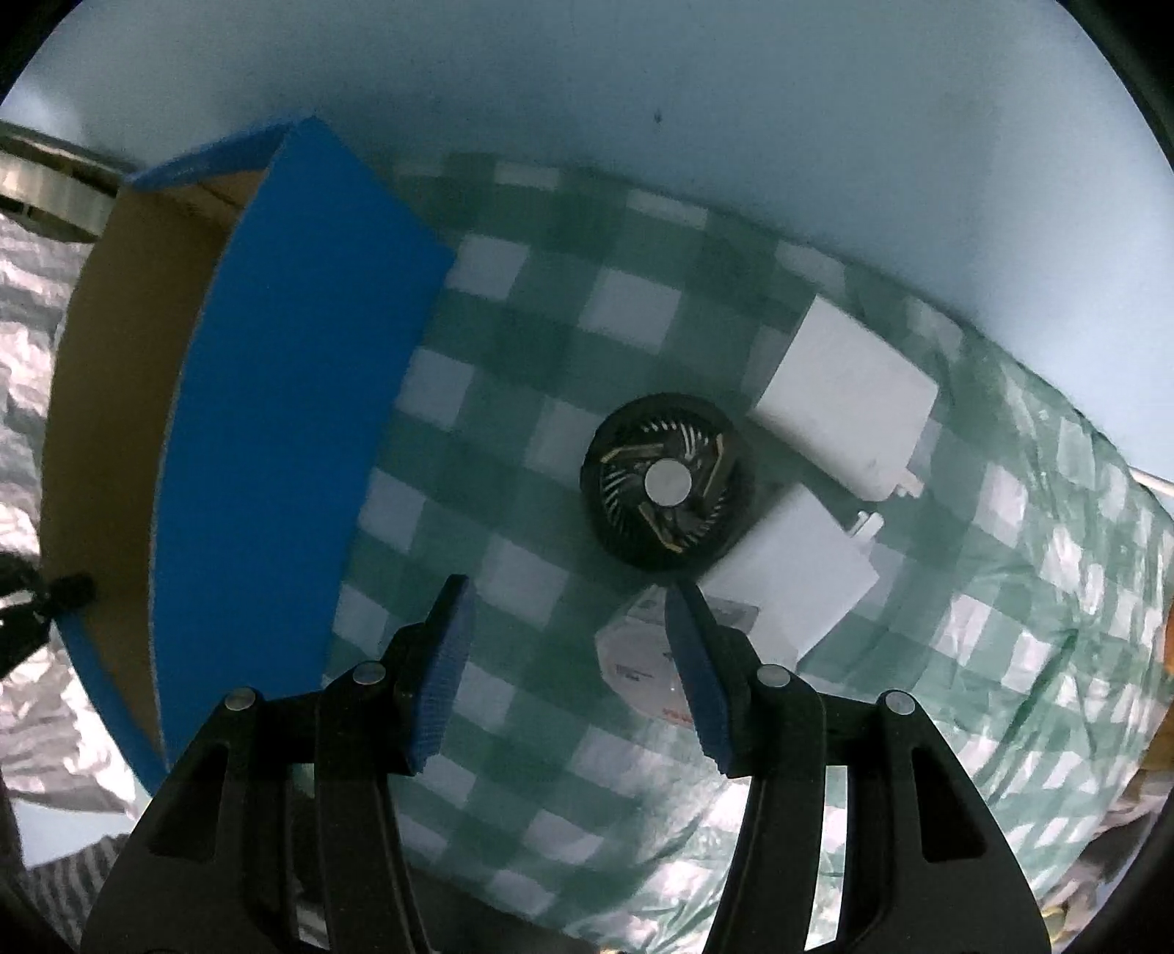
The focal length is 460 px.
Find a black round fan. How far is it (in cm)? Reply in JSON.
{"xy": [666, 481], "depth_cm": 14.1}
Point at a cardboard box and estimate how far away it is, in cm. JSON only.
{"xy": [250, 306], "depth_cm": 10.0}
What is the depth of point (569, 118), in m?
0.14
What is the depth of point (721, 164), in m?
0.14
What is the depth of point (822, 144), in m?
0.10
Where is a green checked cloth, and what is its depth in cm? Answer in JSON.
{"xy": [486, 422], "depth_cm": 18.4}
